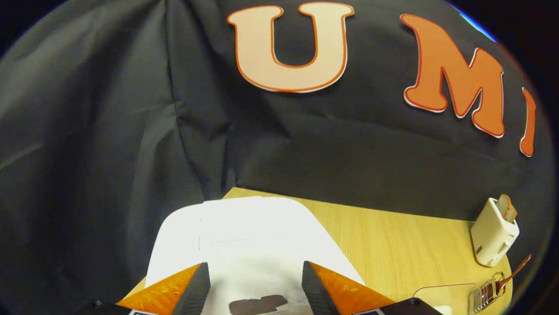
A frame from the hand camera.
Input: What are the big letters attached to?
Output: The black cloth backdrop
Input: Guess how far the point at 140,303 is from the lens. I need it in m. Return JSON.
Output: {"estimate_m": 0.061}
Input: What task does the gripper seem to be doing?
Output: Reaching toward a dark brown item
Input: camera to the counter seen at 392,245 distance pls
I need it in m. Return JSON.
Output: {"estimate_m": 0.319}
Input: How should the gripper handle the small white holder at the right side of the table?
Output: Grip it gently by its sides and keep it upright so nothing falls out.
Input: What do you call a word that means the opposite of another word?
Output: An antonym
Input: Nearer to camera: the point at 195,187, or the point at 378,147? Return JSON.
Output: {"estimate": "point at 378,147"}
